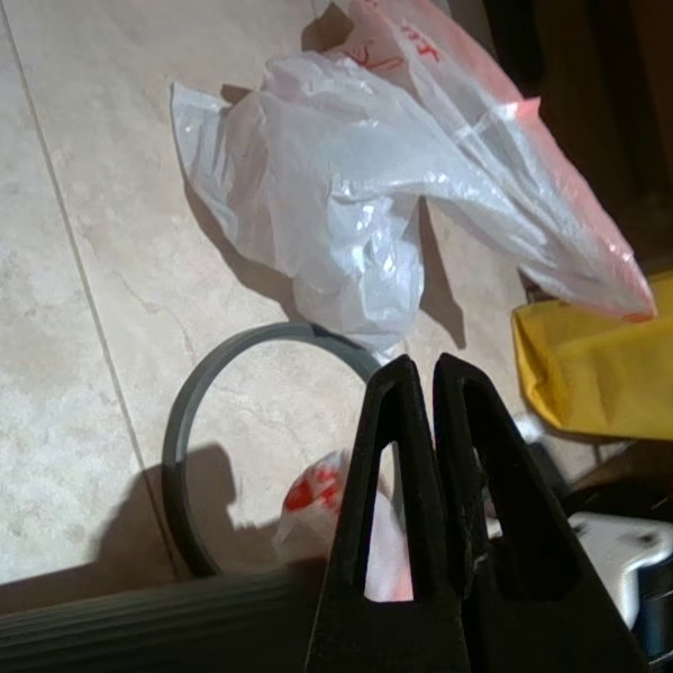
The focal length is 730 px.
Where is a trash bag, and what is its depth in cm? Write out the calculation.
Location: (388, 121)
Opposite edges: (292, 277), (540, 120)
Size in the image = sqrt((540 - 292)^2 + (277 - 120)^2) = 294 px
Physical size ≈ 23.3 cm
Distance = focal length * physical size / size in the image = 730 * 23.3 / 294 = 57.9 cm
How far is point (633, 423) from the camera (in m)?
0.783
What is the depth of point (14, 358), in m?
0.491
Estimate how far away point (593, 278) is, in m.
0.591
